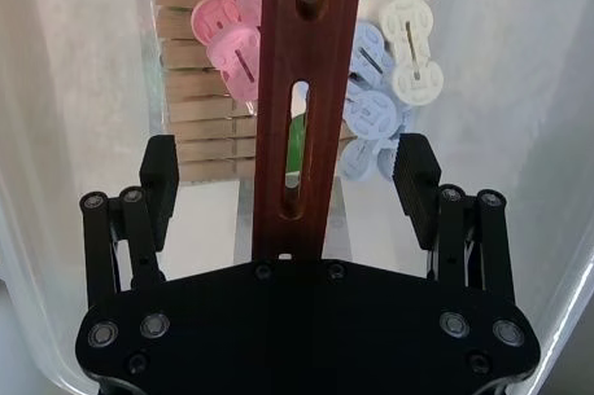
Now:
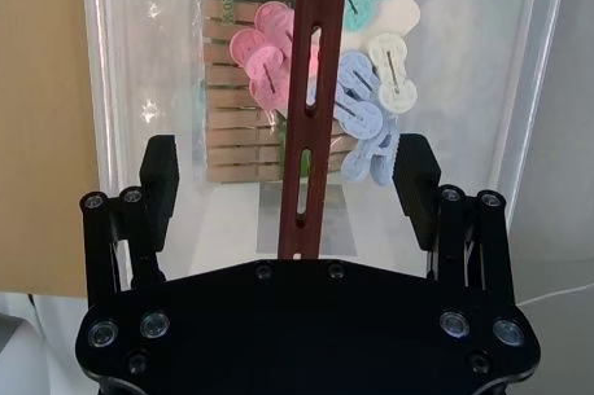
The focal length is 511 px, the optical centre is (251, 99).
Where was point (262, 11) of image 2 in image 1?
out of view
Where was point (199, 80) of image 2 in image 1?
[153, 60]
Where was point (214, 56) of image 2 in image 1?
[172, 30]
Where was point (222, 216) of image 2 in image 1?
[198, 205]
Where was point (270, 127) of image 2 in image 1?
[250, 117]
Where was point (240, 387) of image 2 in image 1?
on the gripper
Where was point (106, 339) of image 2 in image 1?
on the gripper
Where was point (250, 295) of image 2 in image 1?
on the gripper
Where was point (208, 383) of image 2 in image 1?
on the gripper
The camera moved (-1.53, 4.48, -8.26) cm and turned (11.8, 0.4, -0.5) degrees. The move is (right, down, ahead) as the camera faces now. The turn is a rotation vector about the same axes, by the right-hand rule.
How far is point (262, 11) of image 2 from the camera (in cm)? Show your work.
Same point in image 1: out of view, so can't triangulate
Depth ~ 31.4 cm
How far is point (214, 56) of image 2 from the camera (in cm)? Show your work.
Same point in image 1: (172, 30)
Lens distortion: small
With the camera's turn undone = (172, 30) rotated by (-11.8, -0.4, 0.5) degrees = (169, 135)
Disparity in y = 135 - 56 = 79 px
Pixels from centre = 135 - 99 = 36 px
Depth = (focal length * move down - pixels from centre * move ahead) / disparity = (511 * 4.48 - 36 * (-8.26)) / 79 = (2289.28 - (-297.36)) / 79 = 2586.64 / 79 = 32.7 cm
